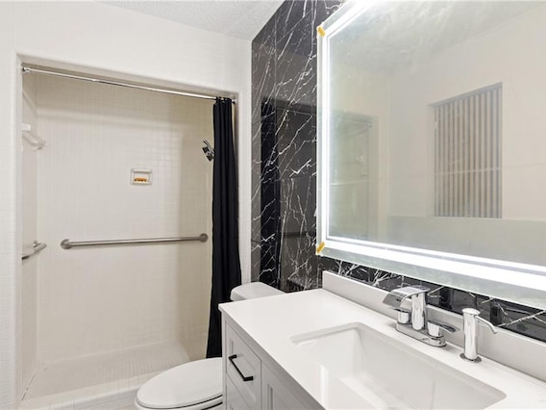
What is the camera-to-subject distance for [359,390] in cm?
87

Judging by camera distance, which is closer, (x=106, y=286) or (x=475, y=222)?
(x=475, y=222)

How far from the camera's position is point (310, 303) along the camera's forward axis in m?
1.14

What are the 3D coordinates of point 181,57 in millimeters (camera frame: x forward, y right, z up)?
(1953, -553, 892)

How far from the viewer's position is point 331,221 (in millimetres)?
1314

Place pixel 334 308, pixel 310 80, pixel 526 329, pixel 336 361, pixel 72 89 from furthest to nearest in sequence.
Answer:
pixel 72 89
pixel 310 80
pixel 334 308
pixel 336 361
pixel 526 329

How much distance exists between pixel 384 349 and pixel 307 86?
114 centimetres

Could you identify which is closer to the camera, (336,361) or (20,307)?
(336,361)

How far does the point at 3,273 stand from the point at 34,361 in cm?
102

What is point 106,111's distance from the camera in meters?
2.51

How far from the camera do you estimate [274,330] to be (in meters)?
0.90

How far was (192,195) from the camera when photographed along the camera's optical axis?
279cm

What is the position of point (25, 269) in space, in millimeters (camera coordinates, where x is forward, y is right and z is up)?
(1981, -1487, -385)

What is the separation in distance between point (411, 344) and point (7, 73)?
205 cm

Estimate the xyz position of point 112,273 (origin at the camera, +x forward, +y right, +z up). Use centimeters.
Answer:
(254, -124, -54)

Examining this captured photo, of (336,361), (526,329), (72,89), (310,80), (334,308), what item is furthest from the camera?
(72,89)

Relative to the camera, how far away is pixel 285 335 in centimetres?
87

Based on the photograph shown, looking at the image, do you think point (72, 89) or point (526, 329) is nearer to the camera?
point (526, 329)

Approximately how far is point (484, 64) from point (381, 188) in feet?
1.48

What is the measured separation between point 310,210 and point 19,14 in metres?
1.71

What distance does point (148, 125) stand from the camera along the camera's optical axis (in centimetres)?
263

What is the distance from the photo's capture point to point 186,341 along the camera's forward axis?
2729mm

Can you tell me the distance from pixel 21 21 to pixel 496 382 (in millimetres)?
2321
